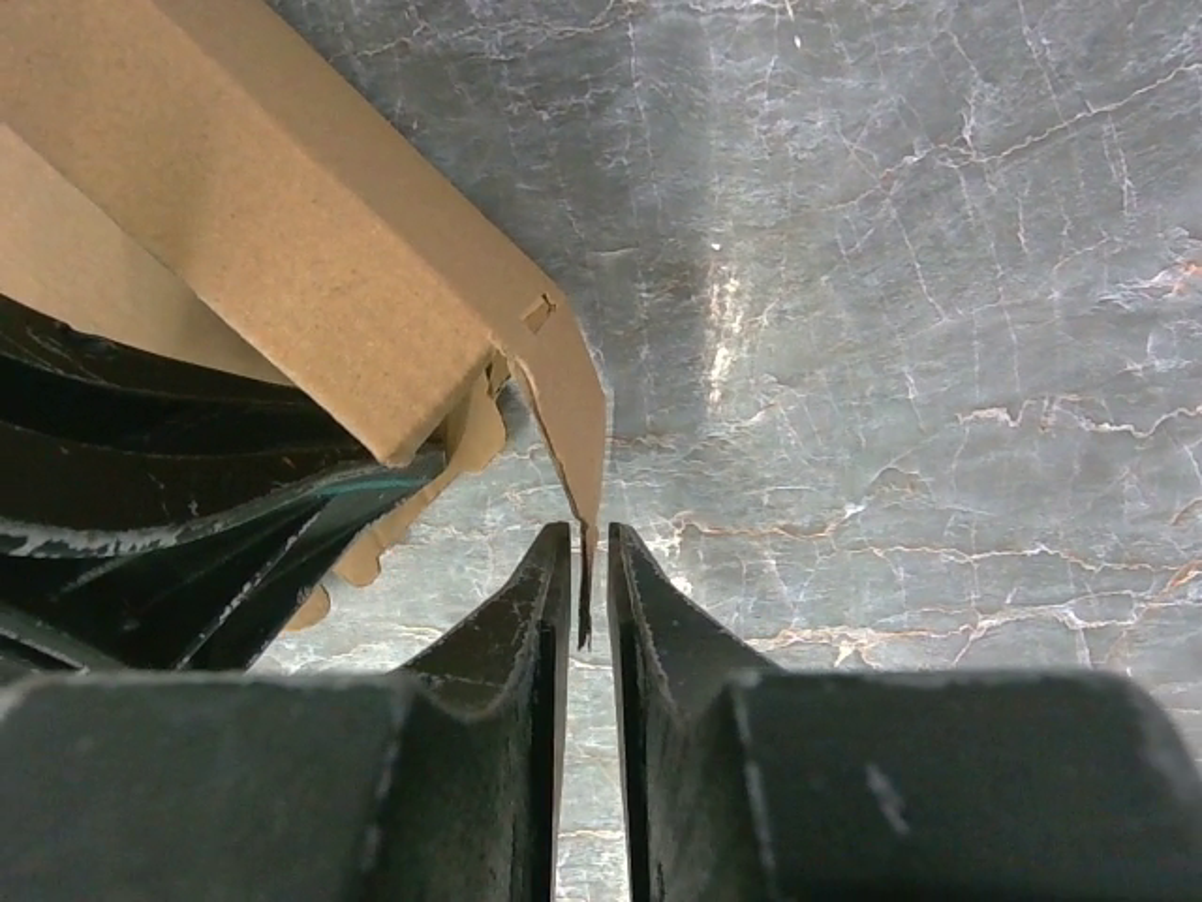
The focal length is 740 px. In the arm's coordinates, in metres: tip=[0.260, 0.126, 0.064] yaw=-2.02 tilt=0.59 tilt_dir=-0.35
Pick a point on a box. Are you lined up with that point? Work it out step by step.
Box: pixel (331, 267)
Where the gripper would land: (601, 461)
Gap right in the picture ~ -0.031 m
Gap up in the picture ~ 0.056 m
Picture right, in the arm's axes = (cos(yaw), sin(yaw)) = (cos(-2.02), sin(-2.02)) = (-0.434, -0.901)
Picture up, in the arm's axes = (-sin(yaw), cos(yaw)) = (0.901, -0.434)
Move = gap right * picture right + gap up * picture up = -0.031 * (-0.434, -0.901) + 0.056 * (0.901, -0.434) = (0.064, 0.004) m
Goal = tip + move = (0.260, 0.126) + (0.064, 0.004) = (0.324, 0.130) m
Length of the move = sqrt(0.064**2 + 0.004**2) = 0.064 m
Lined up (within 0.02 m)? 0.064 >= 0.02, so no
